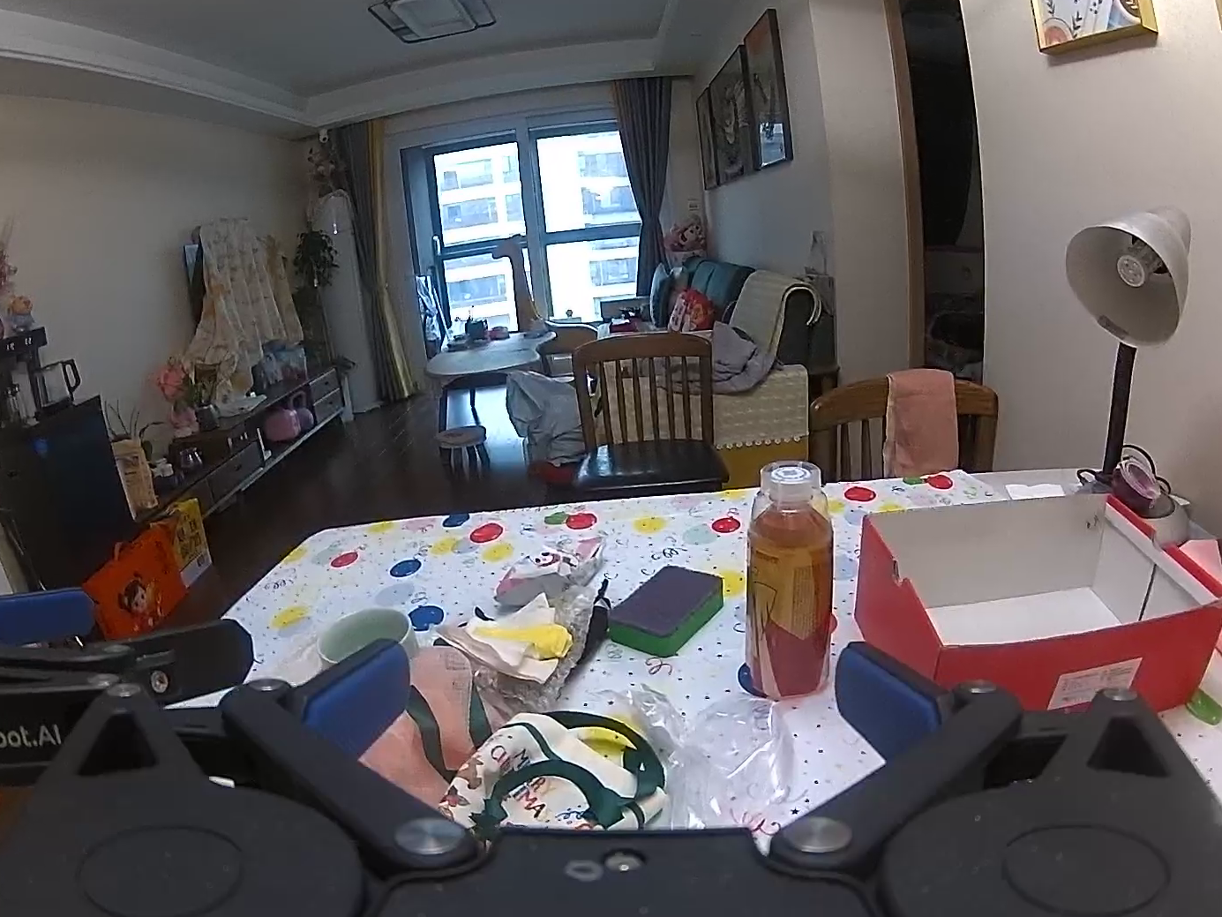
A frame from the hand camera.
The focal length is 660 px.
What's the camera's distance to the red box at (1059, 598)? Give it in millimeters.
About 542 millimeters.

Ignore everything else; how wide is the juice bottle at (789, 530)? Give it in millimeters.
About 61 millimeters.

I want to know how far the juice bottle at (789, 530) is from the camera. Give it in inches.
About 17.4 inches.

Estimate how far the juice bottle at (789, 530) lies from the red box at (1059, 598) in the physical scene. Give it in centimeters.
About 33.8 centimeters.

